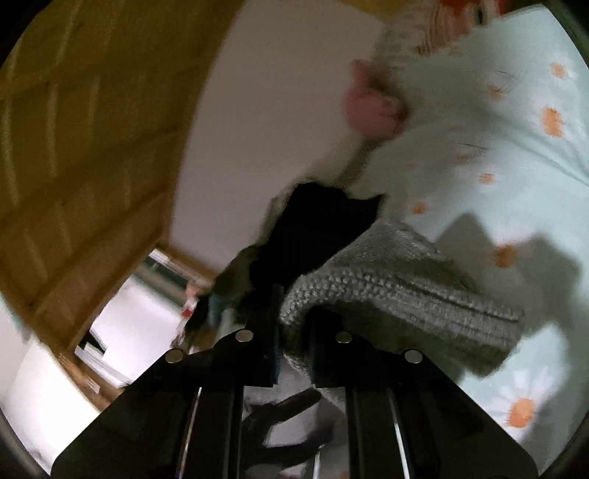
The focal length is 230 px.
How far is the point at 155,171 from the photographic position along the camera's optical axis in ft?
3.481

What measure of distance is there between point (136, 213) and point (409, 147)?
133.6cm

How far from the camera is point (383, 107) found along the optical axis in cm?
45.9

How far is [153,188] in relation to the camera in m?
1.132

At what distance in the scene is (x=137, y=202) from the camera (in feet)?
3.401

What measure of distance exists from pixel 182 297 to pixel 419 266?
109.07 inches

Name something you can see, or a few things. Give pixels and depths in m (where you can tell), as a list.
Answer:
- floral sheet (497, 155)
- grey sweater (387, 291): 0.081 m

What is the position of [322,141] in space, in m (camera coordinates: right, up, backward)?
(0.116, 0.418, -0.913)

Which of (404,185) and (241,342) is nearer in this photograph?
(241,342)

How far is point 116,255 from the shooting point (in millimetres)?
1041

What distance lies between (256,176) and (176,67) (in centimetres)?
69.5

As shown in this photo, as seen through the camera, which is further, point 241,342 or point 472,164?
point 472,164

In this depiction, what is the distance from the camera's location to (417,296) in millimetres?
79

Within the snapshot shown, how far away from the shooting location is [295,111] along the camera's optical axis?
2.900 ft

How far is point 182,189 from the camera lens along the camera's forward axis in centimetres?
131.2

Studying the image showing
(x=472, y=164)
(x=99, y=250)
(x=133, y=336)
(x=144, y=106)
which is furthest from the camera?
(x=133, y=336)

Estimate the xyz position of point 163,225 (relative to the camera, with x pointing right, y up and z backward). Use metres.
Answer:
(-0.972, 0.099, -1.494)

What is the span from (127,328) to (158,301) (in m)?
0.567
